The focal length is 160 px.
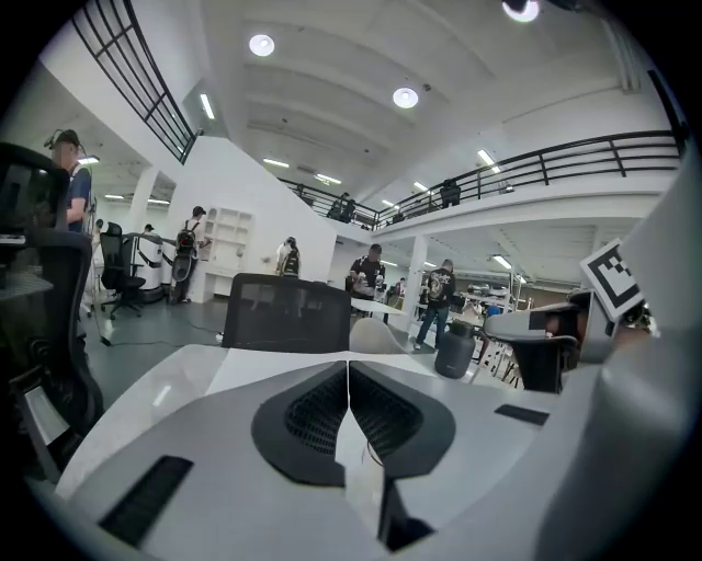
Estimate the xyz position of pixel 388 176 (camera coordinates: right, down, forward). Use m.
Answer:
(1.342, -3.452, 4.789)

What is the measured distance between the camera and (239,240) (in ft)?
9.321

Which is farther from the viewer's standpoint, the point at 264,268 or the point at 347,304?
the point at 264,268

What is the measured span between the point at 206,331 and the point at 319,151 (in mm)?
6008

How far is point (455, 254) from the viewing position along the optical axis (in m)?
4.011

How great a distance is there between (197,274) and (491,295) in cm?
489.1

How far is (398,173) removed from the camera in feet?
14.732

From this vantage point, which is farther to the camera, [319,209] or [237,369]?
[319,209]

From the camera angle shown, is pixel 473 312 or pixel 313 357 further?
pixel 473 312

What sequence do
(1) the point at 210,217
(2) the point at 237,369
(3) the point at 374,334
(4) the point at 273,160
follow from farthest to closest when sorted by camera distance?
1. (4) the point at 273,160
2. (1) the point at 210,217
3. (3) the point at 374,334
4. (2) the point at 237,369

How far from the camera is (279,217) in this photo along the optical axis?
3090mm

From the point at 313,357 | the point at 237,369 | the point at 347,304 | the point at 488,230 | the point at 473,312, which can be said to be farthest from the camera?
the point at 473,312

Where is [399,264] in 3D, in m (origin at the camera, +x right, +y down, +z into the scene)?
(1.743, -0.597, 5.379)

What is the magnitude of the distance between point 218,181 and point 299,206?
5.805 ft

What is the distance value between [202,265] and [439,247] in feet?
16.923

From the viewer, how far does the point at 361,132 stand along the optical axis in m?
3.784

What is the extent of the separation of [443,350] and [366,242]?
4.864m

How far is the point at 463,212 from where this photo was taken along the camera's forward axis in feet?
7.776

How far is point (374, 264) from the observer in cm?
225.4

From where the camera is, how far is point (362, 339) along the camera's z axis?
35.75 inches

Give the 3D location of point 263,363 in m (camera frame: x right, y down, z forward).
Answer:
(-0.243, 0.235, 0.423)

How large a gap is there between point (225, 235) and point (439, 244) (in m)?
4.696

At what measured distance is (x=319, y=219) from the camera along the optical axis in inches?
136.35
